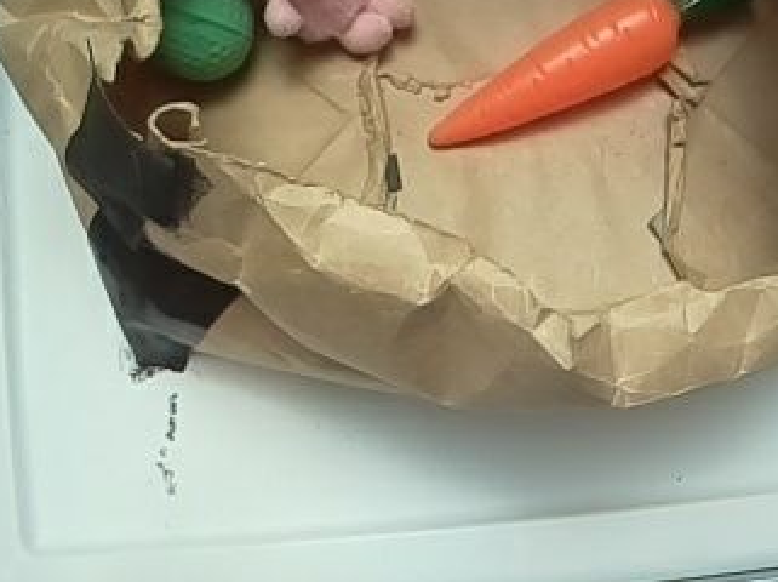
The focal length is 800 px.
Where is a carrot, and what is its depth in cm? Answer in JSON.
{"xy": [624, 42], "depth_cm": 27.8}
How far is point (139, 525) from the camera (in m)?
0.285
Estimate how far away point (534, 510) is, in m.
0.283
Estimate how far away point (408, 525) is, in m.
0.284
